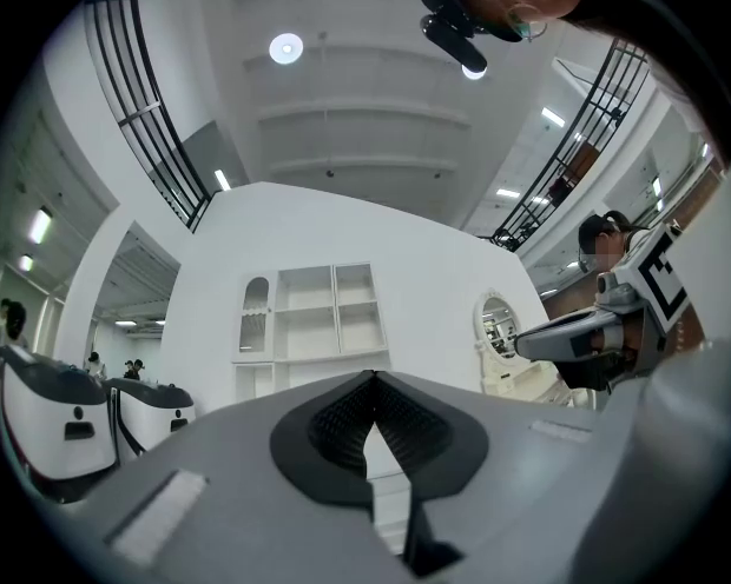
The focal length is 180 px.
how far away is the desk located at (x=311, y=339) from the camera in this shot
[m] 1.25 meters
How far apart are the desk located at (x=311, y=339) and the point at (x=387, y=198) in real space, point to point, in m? 4.71 meters
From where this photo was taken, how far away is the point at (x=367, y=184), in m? 4.27 meters
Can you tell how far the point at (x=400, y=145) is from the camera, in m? 3.38 meters
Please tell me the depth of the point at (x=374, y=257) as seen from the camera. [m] 1.58 meters
